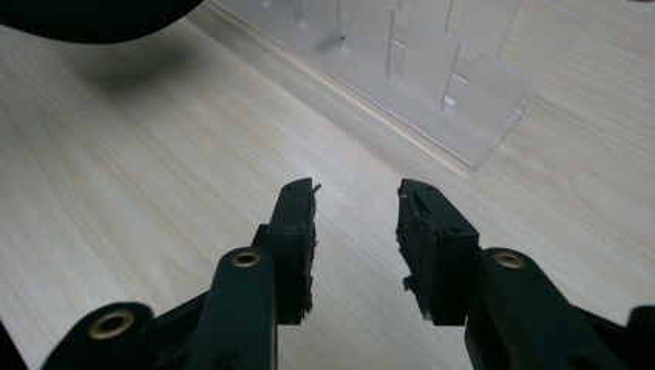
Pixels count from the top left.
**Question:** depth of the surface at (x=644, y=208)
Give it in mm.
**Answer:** 186

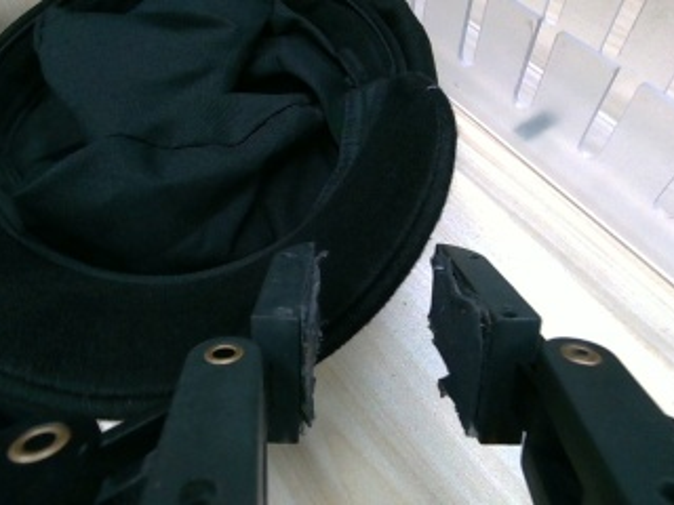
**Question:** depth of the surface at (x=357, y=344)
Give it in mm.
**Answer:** 179

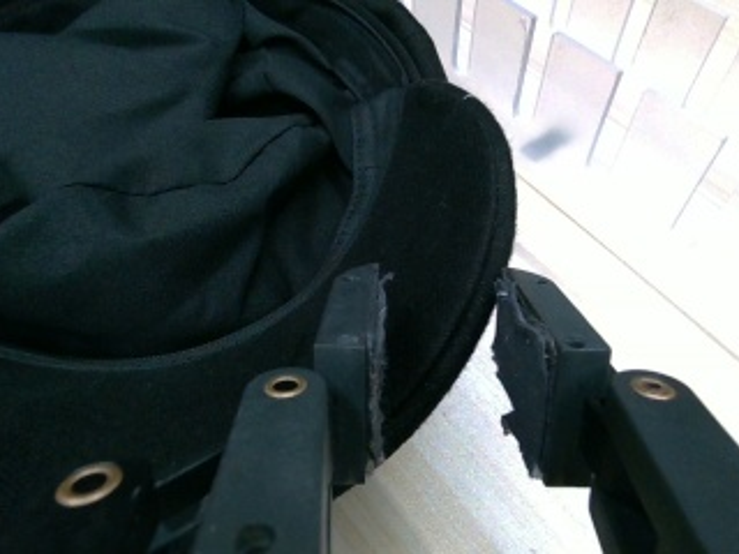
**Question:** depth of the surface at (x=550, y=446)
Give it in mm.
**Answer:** 75

